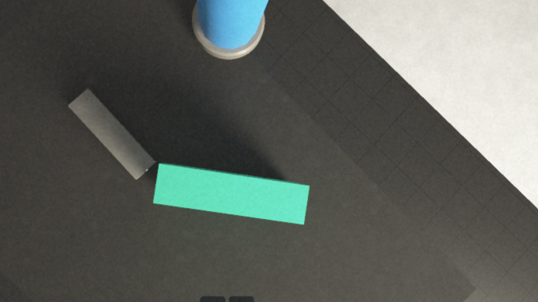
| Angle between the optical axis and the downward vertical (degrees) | 7° |
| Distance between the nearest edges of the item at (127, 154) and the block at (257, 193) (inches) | 0.7 in |
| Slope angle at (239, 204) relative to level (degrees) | 0° |
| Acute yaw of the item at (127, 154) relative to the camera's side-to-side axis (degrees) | 48° |
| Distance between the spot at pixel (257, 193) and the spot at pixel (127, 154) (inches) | 7.6 in |
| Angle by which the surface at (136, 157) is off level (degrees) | 0° |
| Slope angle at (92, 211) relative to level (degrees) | 0° |
